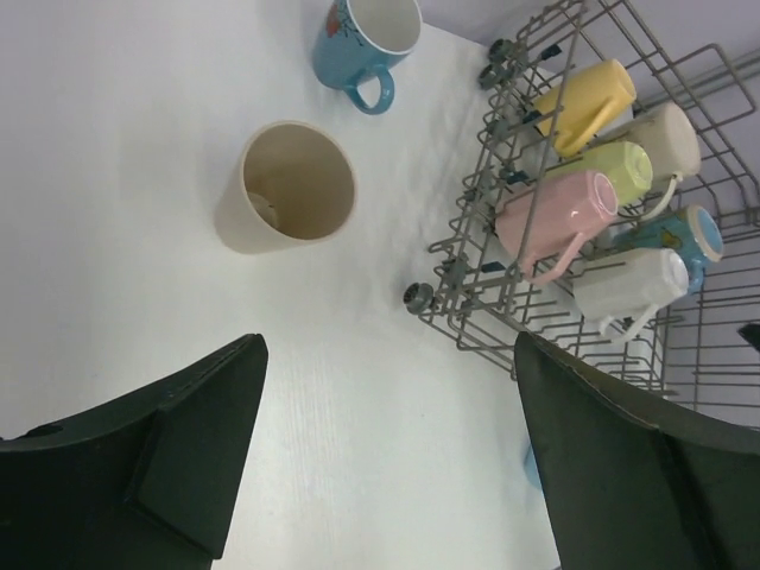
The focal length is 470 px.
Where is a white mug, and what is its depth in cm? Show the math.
Location: (632, 284)
Opposite edges: (588, 319), (671, 249)
Span in the image = sqrt((671 - 588)^2 + (319 - 249)^2) = 109 px
Actual span: about 12.6 cm
Distance = focal length * actual span / span in the image = 470 * 12.6 / 109 = 54.3 cm
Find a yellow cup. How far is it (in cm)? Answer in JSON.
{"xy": [597, 94], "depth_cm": 54.9}
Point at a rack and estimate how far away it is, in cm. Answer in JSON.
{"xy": [690, 356], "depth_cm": 72.8}
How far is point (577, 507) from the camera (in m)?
0.100
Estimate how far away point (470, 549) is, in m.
0.522
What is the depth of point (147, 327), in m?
0.371
